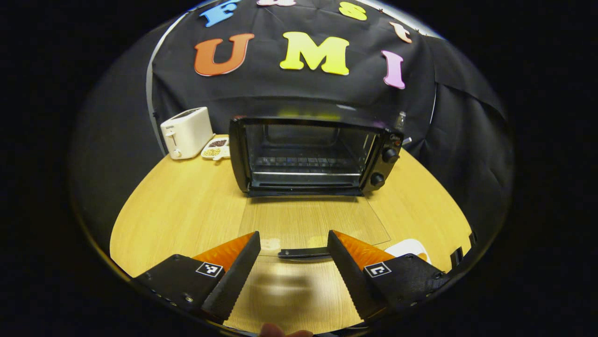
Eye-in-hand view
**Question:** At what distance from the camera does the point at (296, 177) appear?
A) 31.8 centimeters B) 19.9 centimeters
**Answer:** A

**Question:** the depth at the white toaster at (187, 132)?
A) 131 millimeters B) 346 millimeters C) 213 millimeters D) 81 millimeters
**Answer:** B

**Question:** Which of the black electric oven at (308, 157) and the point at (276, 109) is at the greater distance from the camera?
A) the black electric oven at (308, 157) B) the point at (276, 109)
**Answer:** A

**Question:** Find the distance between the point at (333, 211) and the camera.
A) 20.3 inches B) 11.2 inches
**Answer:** B

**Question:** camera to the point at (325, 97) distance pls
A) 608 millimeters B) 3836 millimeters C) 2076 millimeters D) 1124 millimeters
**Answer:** A

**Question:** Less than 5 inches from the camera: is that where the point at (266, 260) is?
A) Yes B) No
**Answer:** B

